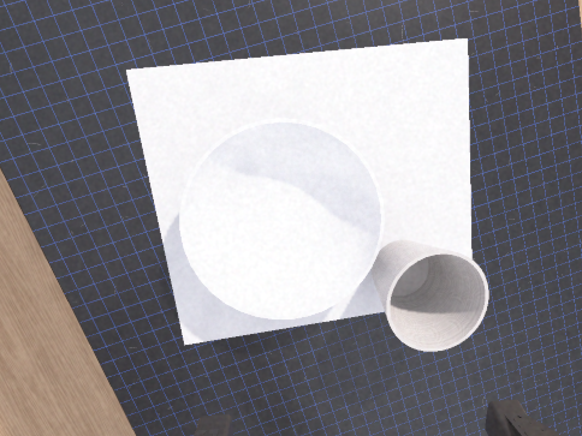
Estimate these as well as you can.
Tell the distance of the fingers tips to the cup. [centimetres] Digits only. Answer: 33.4
Must the end effector translate rightward to align with the spot at pixel (509, 255)? Answer: Yes.
how far do the fingers have to go forward to get to the spot at pixel (248, 219)
[centimetres] Digits only. Answer: 30.2
the move, not forward, that aims the claw at the spot at pixel (372, 11), in centimetres? Answer: right 4.2, up 13.7
What's the remaining forward stroke to the spot at pixel (509, 255), in centimetres? Digits only. Answer: 33.4
How far across, left or right, is the spot at pixel (248, 219) from the jaws, in centimetres? Answer: left 7.2
